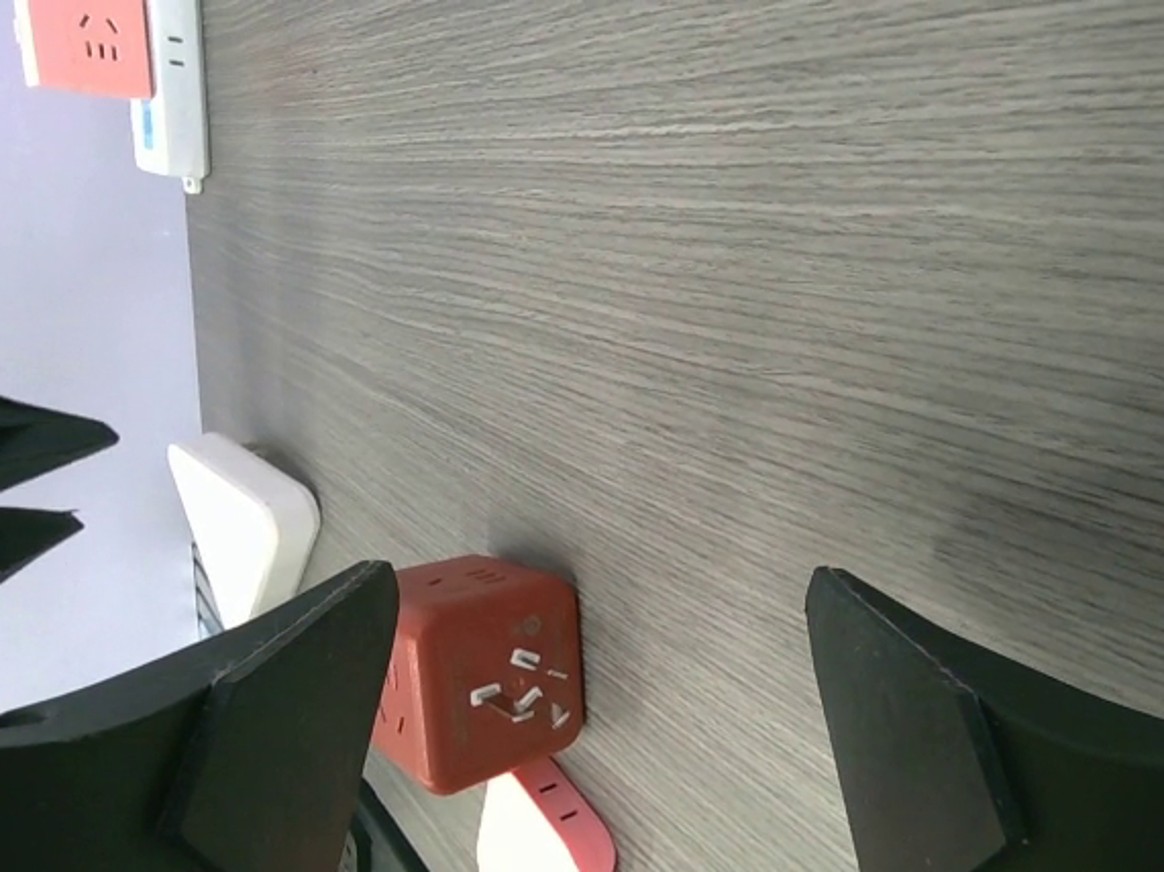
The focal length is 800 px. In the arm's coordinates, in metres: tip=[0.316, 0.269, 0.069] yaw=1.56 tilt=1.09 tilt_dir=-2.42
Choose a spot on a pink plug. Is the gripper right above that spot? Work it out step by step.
Pink plug: at (549, 856)
Spot straight below the gripper: (791, 545)
Offset right in the image ≈ -0.083 m
Offset up in the image ≈ -0.117 m
Image right, in the arm's axes = (cos(yaw), sin(yaw)) = (cos(1.56), sin(1.56)) = (0.011, 1.000)
Image up, in the arm's axes = (-sin(yaw), cos(yaw)) = (-1.000, 0.011)
Move = offset right × image right + offset up × image up = -0.083 × (0.011, 1.000) + (-0.117) × (-1.000, 0.011) = (0.116, -0.084) m
New position = tip + move = (0.316, 0.269) + (0.116, -0.084) = (0.432, 0.185) m
Distance to move = √(0.116² + (-0.084)²) = 0.143 m
Lined up (within 0.02 m)? 0.143 ≥ 0.02, so no
